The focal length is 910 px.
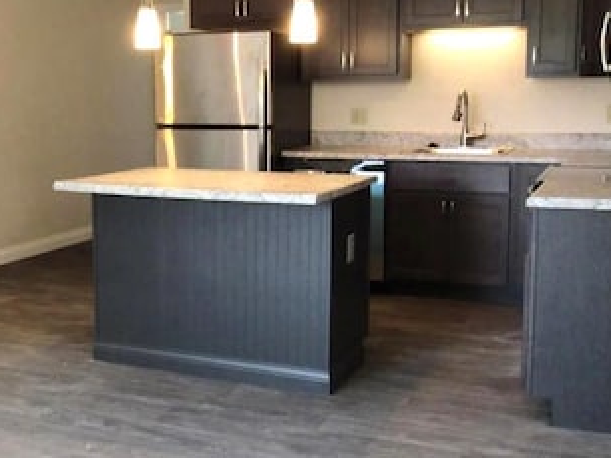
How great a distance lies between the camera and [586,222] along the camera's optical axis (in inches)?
143

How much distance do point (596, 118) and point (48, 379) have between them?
387cm

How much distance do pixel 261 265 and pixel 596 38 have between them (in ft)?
9.06

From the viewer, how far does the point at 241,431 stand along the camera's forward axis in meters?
3.62

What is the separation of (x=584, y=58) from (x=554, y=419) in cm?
273

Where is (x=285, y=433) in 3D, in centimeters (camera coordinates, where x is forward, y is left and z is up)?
(361, 8, -80)

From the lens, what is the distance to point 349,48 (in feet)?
20.4

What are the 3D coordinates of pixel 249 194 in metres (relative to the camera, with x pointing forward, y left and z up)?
(3.89, 0.24, 0.15)

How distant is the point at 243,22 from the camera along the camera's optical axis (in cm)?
638

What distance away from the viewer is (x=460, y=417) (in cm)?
384

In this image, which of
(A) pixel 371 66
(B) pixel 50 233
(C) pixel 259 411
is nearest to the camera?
(C) pixel 259 411

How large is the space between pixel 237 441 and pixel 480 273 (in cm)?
273

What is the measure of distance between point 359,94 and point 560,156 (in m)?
1.47

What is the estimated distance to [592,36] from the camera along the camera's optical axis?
570 centimetres

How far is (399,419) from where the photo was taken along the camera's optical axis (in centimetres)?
380

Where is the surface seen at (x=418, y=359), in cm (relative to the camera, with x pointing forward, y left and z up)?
(464, -55, -64)

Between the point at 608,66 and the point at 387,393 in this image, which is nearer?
the point at 387,393

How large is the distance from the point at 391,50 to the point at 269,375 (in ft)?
9.15

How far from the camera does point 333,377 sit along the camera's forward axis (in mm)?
4086

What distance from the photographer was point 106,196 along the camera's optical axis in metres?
4.39

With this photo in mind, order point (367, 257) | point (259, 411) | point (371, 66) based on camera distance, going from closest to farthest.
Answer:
point (259, 411)
point (367, 257)
point (371, 66)

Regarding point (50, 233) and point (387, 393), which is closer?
point (387, 393)

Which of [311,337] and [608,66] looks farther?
[608,66]
